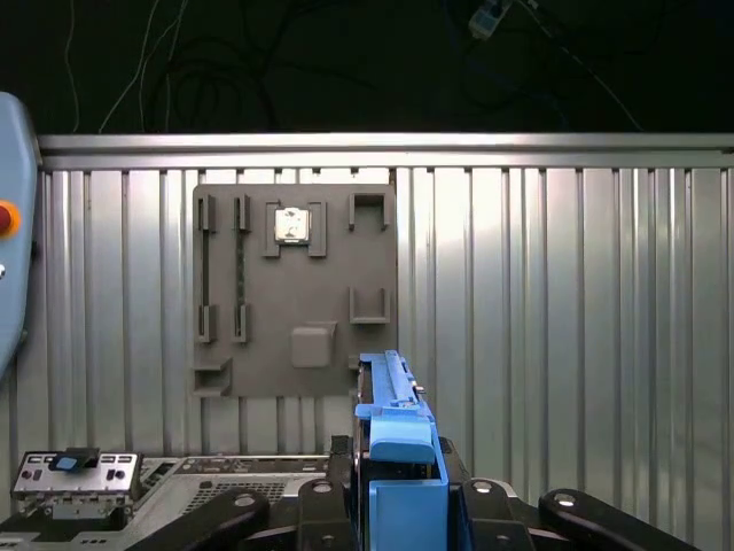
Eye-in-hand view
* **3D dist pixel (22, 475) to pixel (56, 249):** 22.9 centimeters
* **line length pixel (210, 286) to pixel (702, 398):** 53.4 centimeters
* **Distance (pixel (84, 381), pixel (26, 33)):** 134.4 centimeters
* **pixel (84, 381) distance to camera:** 46.6 centimeters
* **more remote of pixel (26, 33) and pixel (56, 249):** Pixel (26, 33)
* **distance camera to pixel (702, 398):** 48.2 centimeters
